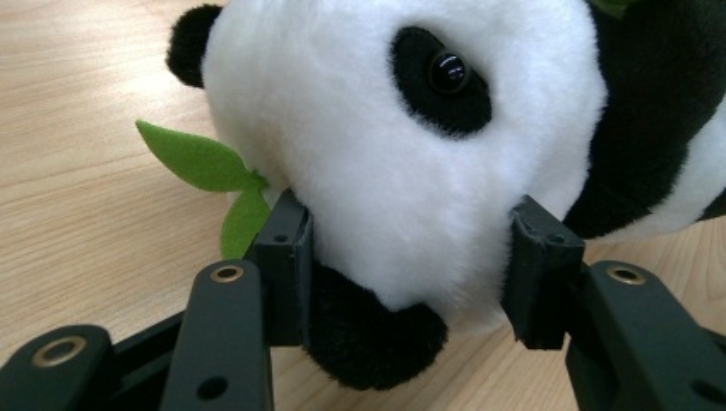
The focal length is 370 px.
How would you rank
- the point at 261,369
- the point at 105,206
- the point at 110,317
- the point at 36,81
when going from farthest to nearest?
the point at 36,81
the point at 105,206
the point at 110,317
the point at 261,369

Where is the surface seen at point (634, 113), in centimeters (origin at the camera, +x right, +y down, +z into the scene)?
(7.0, -2.4, 9.5)

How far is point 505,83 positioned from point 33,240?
0.527ft

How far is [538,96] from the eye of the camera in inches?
3.43

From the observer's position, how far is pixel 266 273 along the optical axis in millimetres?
73

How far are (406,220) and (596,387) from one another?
4.8 cm

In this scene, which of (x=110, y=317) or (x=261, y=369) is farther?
(x=110, y=317)

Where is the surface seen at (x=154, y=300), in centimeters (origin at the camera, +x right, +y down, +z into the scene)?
(-7.2, 3.3, 12.7)

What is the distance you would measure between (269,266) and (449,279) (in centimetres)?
4.0

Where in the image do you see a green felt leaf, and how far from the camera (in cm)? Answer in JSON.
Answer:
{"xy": [201, 161], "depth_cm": 10.8}

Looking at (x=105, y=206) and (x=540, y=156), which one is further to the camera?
(x=105, y=206)

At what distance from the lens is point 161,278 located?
13.2 centimetres

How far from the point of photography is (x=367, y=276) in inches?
3.33

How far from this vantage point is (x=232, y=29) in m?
0.102

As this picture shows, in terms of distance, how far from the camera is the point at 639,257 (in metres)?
0.195

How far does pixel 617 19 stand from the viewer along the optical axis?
0.304 feet

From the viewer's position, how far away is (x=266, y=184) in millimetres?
107
